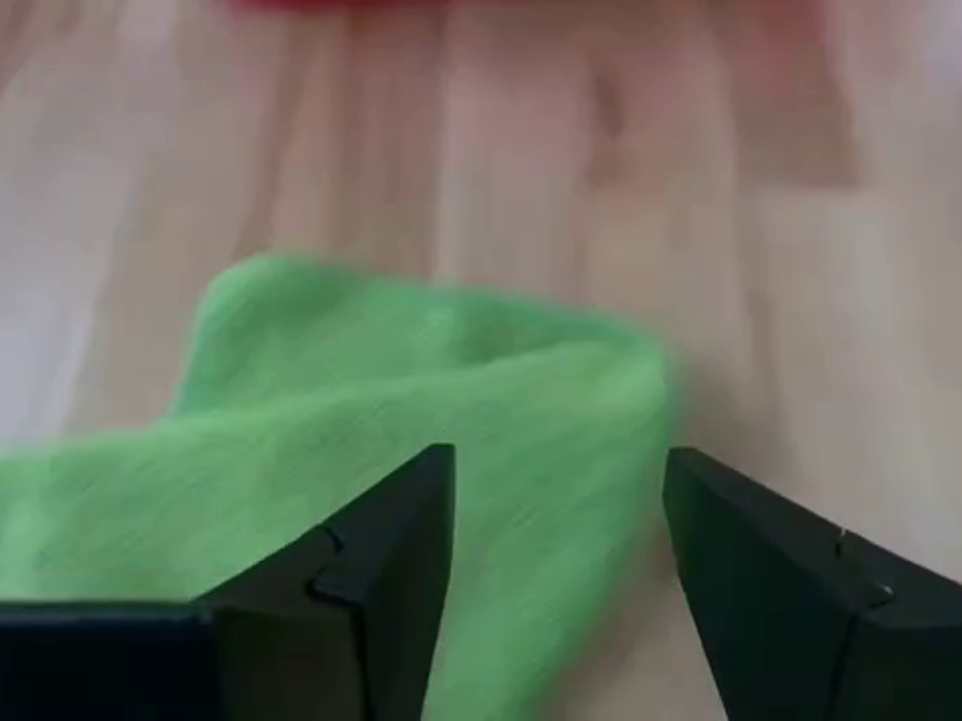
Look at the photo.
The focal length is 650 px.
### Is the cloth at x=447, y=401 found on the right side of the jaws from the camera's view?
no

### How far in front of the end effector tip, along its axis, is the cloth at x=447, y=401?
I'd say 5.4 centimeters.

